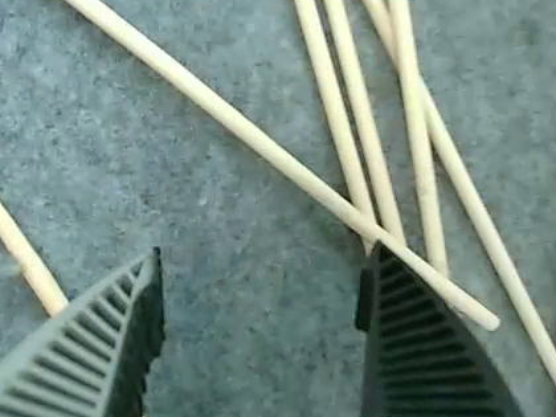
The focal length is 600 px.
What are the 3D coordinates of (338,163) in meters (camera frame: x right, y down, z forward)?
(0.020, -0.015, 0.204)

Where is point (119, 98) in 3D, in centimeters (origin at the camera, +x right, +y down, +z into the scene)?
(-4.7, -3.3, 17.4)

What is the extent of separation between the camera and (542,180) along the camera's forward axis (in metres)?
0.244

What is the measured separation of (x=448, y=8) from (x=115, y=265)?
15.2 centimetres

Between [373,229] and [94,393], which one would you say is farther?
[373,229]

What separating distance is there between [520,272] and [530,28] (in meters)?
0.095

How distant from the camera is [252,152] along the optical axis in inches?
7.49

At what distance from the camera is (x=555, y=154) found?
0.247 metres

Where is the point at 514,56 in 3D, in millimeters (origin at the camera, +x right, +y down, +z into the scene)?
(91, -59, 239)

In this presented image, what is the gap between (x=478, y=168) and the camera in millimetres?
230

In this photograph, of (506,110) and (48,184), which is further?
(506,110)

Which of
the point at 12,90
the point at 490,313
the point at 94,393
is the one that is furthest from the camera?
the point at 490,313

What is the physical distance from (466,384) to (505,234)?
154 mm

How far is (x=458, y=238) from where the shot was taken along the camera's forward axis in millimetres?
227

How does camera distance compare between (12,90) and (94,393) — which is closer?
(94,393)

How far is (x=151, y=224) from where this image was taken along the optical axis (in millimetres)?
176

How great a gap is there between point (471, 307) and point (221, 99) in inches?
4.31

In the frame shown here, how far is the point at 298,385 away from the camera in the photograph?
0.192 metres

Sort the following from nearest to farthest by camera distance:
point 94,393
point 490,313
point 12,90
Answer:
point 94,393, point 12,90, point 490,313

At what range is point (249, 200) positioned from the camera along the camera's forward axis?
189 mm

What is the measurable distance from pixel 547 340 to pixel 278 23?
0.152 m

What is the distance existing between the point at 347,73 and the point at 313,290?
0.073m

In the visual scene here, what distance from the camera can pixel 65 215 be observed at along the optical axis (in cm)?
16.5
